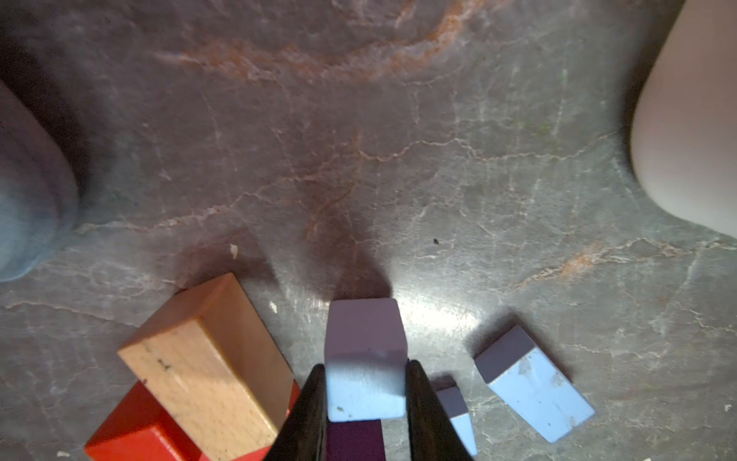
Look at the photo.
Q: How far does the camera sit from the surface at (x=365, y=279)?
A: 11.6 cm
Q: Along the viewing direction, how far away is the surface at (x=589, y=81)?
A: 9.7 cm
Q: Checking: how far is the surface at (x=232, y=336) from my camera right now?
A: 9.4 cm
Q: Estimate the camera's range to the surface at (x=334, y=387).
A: 8.9 cm
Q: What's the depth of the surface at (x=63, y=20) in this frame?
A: 8.0 cm
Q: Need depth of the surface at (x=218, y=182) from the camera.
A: 9.8 cm
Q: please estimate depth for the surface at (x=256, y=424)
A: 9.7 cm
